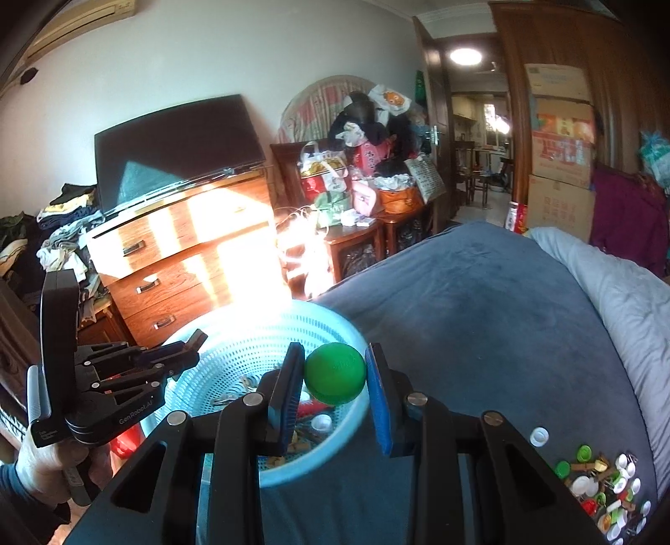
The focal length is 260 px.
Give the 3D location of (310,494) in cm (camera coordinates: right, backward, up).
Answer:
(-3.1, -26.2, -28.4)

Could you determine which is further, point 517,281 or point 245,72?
point 245,72

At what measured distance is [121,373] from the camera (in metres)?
0.169

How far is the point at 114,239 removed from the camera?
70.2 cm

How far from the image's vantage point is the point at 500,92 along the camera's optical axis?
3064 millimetres

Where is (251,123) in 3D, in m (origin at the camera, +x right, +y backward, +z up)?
(-0.454, -1.183, 0.892)

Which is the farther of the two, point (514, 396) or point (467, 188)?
point (467, 188)

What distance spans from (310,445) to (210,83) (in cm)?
170.0

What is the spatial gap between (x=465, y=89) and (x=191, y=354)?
5.864 metres

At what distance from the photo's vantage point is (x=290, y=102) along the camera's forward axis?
1359mm

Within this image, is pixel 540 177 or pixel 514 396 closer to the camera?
pixel 514 396

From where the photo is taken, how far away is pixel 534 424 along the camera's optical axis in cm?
28.8

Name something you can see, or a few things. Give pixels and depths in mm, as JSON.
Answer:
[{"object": "round green bottle cap", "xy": [334, 374], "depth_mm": 104}]

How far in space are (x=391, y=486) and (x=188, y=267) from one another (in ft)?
3.504

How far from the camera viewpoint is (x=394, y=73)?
1.753m

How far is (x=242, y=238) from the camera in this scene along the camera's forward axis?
1.101 m

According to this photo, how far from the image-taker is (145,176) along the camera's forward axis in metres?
0.894

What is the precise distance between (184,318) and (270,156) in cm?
104.0
